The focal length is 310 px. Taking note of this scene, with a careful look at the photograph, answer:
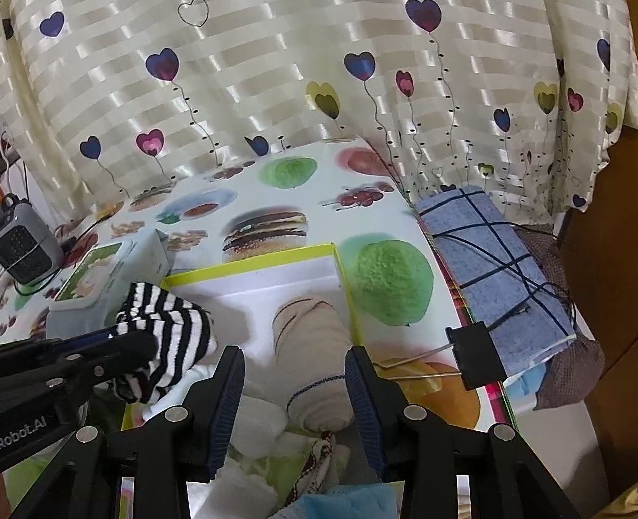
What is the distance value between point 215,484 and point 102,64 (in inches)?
23.81

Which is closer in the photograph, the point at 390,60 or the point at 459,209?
the point at 390,60

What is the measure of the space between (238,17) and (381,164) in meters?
0.320

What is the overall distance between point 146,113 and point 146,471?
1.850 feet

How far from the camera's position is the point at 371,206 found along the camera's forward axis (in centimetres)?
32.6

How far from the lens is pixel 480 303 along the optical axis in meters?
0.426

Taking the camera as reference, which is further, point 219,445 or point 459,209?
point 459,209

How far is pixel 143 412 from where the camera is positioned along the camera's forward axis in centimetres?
15.3

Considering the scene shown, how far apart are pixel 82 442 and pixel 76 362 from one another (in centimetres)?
5.3

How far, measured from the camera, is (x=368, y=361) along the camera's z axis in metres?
0.107

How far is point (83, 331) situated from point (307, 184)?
0.305m

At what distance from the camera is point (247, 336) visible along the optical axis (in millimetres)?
225

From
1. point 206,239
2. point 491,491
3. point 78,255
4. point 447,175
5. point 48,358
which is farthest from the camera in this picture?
point 447,175

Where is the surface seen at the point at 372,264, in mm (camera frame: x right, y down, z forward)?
(46, 4, 265)

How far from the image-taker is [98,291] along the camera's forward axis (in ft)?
0.655

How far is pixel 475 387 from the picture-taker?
0.169 metres

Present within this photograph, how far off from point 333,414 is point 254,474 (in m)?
0.050

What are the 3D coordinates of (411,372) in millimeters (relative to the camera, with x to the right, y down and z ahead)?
(62, 73, 187)

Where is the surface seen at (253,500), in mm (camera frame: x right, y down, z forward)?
(-24, 98, 95)

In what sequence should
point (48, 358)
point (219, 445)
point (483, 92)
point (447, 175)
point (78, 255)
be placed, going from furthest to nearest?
point (447, 175) → point (483, 92) → point (78, 255) → point (48, 358) → point (219, 445)

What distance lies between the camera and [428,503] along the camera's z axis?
0.147 feet

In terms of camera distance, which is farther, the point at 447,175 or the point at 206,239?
the point at 447,175

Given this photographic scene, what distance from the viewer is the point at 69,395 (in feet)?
0.238
